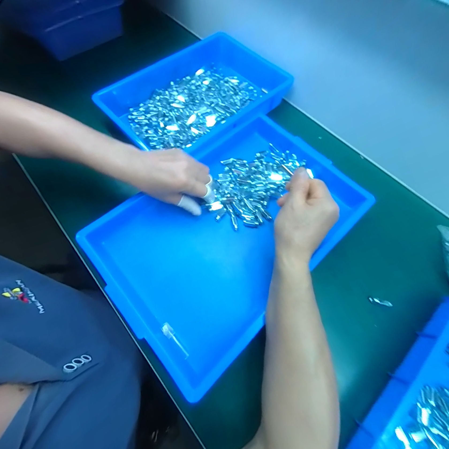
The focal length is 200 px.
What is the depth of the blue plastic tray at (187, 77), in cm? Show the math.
Edges: (123, 134), (269, 62)
Actual span ~ 36.6 cm
Apparent span = sqrt((269 - 123)**2 + (134 - 62)**2) = 163 px
Depth = focal length * actual span / apparent span = 200 * 36.6 / 163 = 44.9 cm
